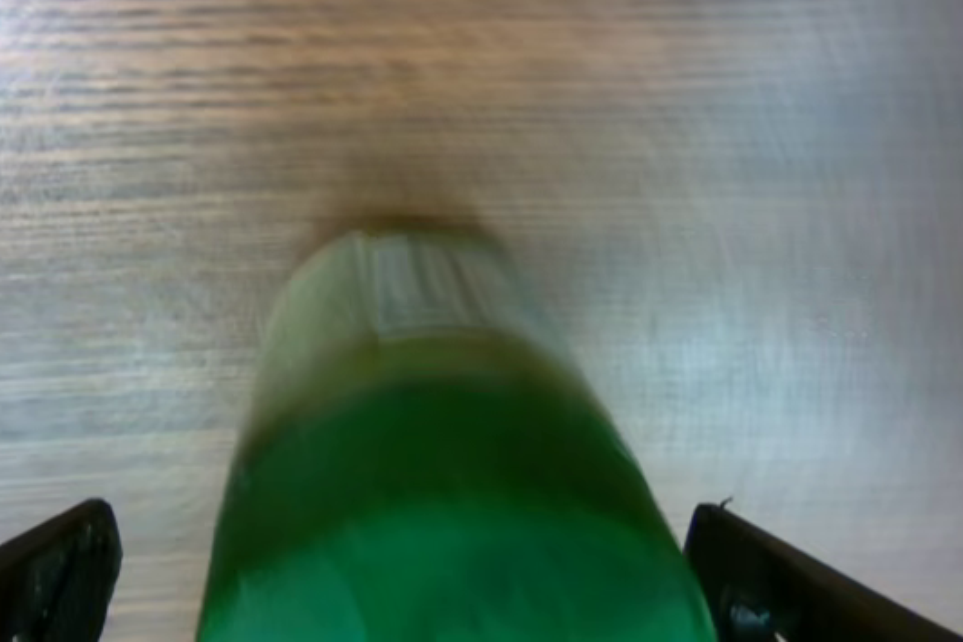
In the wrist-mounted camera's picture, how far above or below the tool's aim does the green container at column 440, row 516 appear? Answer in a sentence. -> According to the wrist camera, the green container at column 440, row 516 sits relative to the claw's center line at 2.6cm up.
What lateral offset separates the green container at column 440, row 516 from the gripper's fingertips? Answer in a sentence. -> The lateral shift required before the jaws line up with the green container at column 440, row 516 is 0.4cm right.
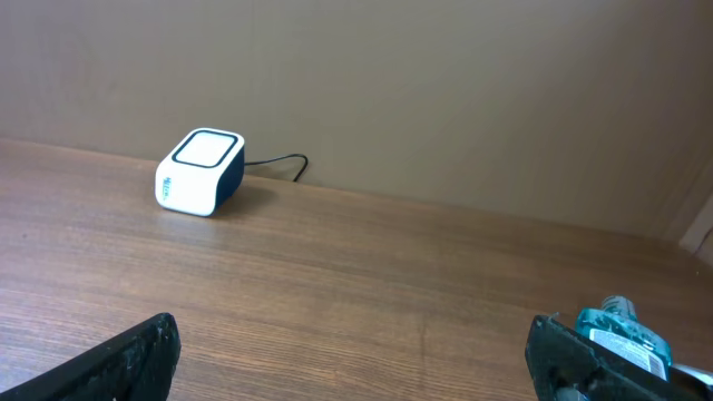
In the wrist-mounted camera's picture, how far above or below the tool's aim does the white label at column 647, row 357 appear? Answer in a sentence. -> According to the wrist camera, the white label at column 647, row 357 sits relative to the claw's center line at 18.5cm down.
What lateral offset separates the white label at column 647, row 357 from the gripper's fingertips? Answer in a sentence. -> The lateral shift required before the jaws line up with the white label at column 647, row 357 is 25.8cm right.
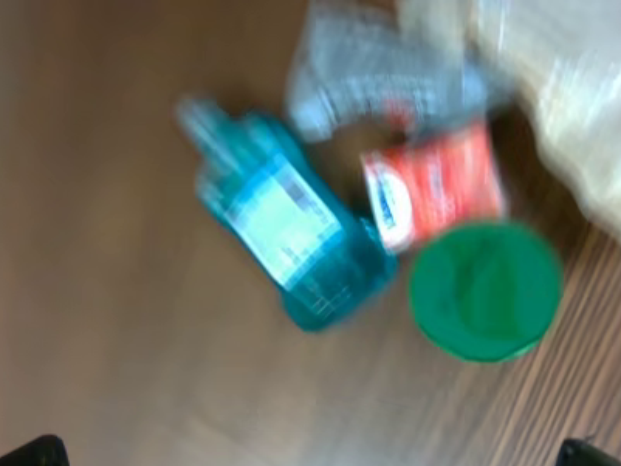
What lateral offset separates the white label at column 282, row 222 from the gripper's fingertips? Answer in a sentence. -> The lateral shift required before the jaws line up with the white label at column 282, row 222 is 1.8cm left.
